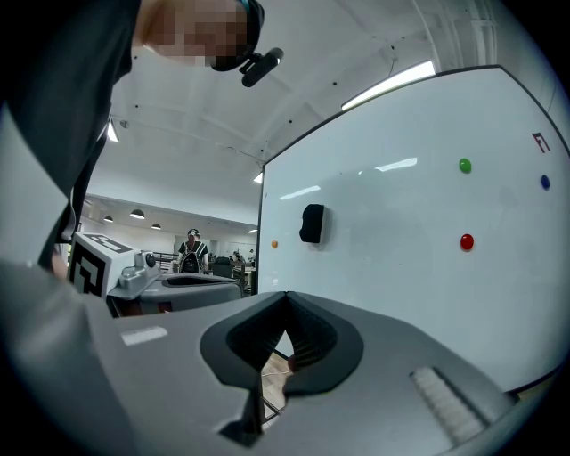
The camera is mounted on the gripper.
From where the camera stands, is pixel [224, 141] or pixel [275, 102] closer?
pixel [275, 102]
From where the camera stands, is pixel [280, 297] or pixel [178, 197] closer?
pixel [280, 297]
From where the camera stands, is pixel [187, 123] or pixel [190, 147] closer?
pixel [187, 123]
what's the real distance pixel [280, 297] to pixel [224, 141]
3.39 m
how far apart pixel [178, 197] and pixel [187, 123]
2.25 m
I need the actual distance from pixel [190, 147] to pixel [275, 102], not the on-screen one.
2.17 m
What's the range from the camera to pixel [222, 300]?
0.10 m
